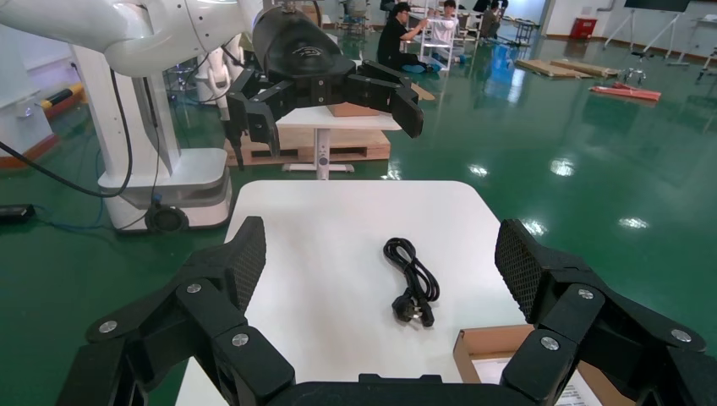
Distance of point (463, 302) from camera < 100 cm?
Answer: yep
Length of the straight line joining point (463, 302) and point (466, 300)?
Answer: 0.5 cm
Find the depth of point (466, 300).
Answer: 58.5 cm
